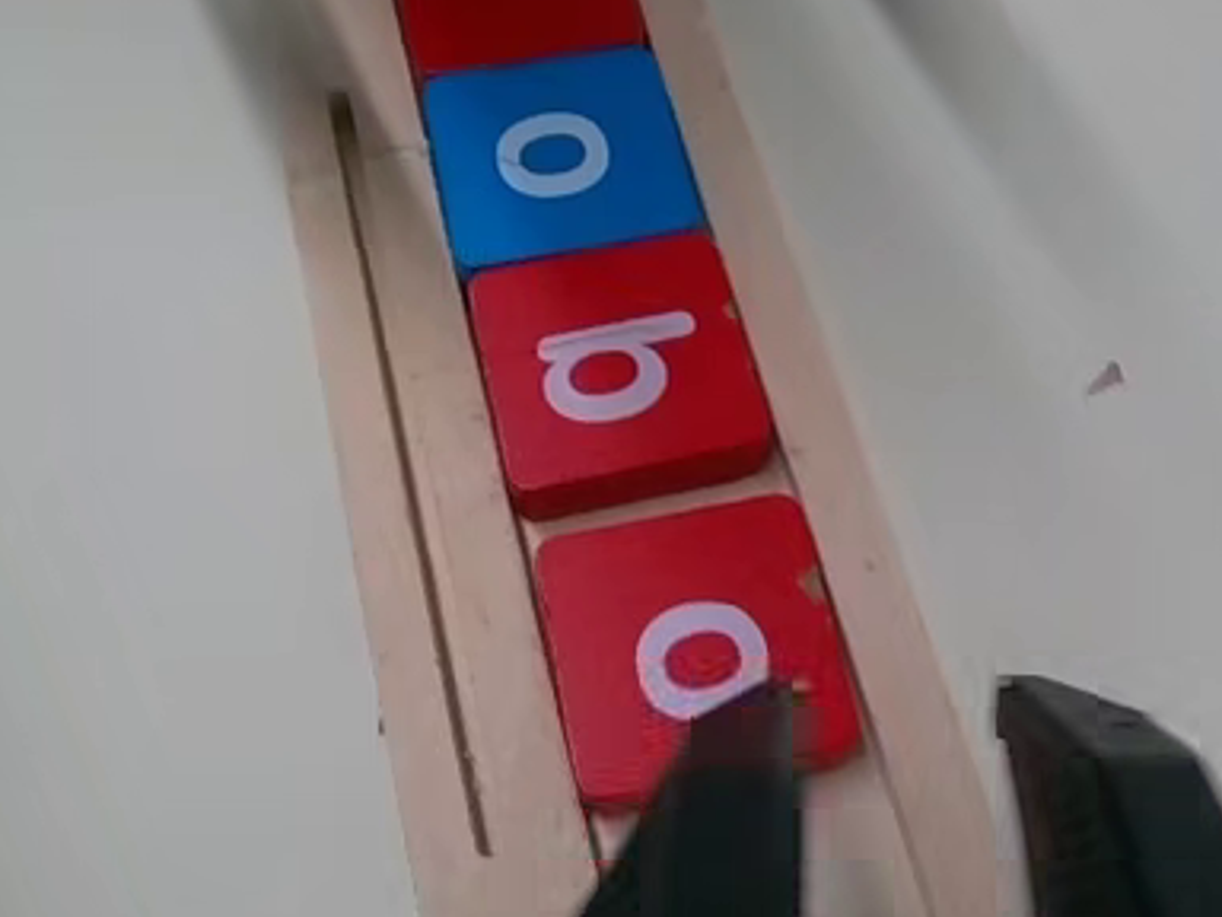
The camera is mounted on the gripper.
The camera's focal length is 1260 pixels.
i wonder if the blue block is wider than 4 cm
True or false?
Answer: false
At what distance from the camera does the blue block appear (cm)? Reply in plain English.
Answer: 14.6 cm or so.
